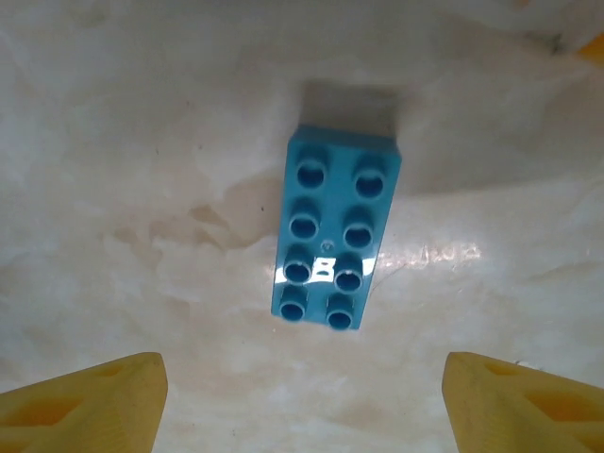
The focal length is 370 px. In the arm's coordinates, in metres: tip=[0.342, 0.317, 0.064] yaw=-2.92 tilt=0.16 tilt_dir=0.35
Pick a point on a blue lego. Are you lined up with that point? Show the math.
Blue lego: pixel (341, 174)
Where the gripper would land: (320, 291)
Offset right in the image ≈ 0.005 m
Offset up in the image ≈ 0.041 m
Image right, in the arm's axes = (cos(yaw), sin(yaw)) = (cos(-2.92), sin(-2.92)) = (-0.976, -0.220)
Image up, in the arm's axes = (-sin(yaw), cos(yaw)) = (0.220, -0.976)
Move = offset right × image right + offset up × image up = 0.005 × (-0.976, -0.220) + 0.041 × (0.220, -0.976) = (0.004, -0.041) m
Target = tip + move = (0.342, 0.317) + (0.004, -0.041) = (0.346, 0.276) m
Distance to move = √(0.004² + (-0.041)²) = 0.041 m
Lined up (within 0.02 m)? 0.041 ≥ 0.02, so no
